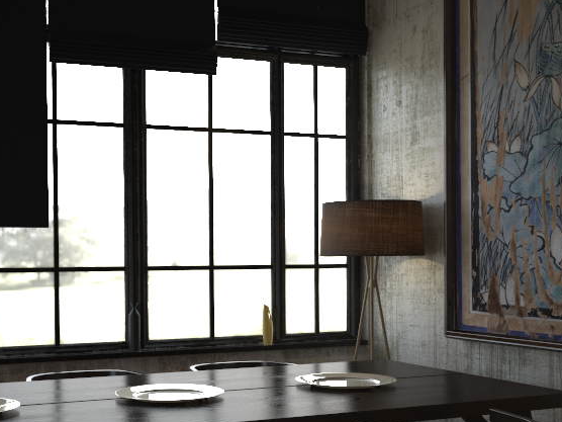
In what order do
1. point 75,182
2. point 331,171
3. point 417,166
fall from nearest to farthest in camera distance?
point 75,182, point 417,166, point 331,171

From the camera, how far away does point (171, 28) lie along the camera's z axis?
660cm

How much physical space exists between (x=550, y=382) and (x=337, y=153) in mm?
2612

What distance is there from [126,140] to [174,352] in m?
1.58

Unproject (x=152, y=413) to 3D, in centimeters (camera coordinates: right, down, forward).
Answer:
(-55, 87, 379)

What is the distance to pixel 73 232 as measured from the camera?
6266 millimetres

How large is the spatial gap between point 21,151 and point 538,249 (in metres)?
3.42

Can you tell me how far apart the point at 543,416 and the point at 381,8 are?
11.2 ft

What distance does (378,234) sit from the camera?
6190 mm

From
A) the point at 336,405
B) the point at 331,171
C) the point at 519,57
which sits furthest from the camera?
the point at 331,171

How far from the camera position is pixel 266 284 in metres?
6.96

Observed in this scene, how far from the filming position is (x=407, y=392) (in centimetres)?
443

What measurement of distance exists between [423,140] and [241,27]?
1.59 m

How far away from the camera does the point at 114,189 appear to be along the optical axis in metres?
6.43

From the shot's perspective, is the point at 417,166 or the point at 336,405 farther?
the point at 417,166

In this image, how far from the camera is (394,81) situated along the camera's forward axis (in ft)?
23.2

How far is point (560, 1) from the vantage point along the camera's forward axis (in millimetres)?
5496

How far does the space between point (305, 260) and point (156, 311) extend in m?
1.31

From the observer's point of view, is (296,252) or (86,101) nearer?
(86,101)

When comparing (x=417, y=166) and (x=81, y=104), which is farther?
(x=417, y=166)

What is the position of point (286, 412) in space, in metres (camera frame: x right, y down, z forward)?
(0.02, 0.87, 3.83)

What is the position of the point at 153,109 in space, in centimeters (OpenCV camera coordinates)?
(-94, -74, 660)

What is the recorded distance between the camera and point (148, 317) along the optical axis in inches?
256
